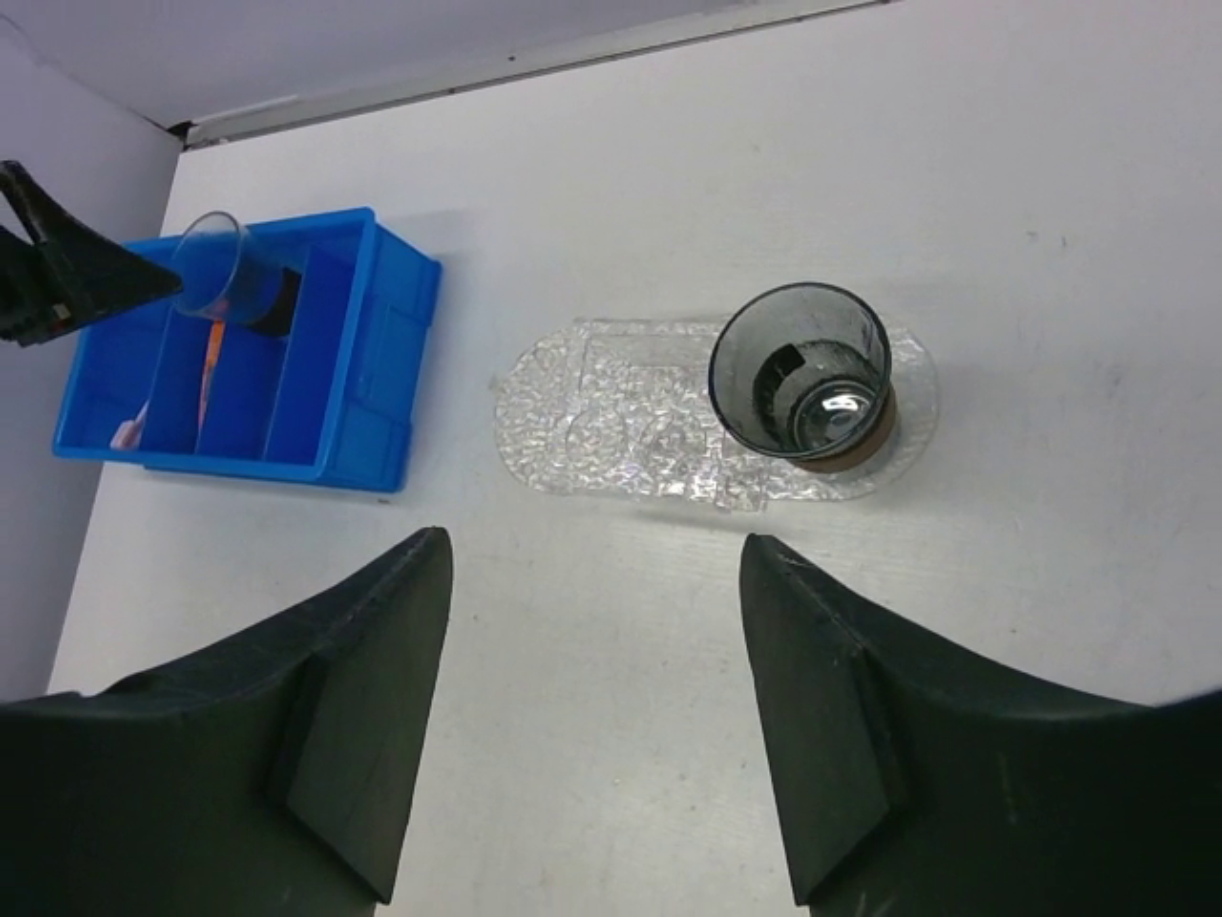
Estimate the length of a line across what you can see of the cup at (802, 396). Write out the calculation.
True span ≈ 8.4 cm
Edges: (802, 283), (802, 467)
Apparent span = 467 - 283 = 184 px
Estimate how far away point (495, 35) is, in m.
0.61
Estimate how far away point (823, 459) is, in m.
0.35
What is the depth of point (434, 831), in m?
0.50
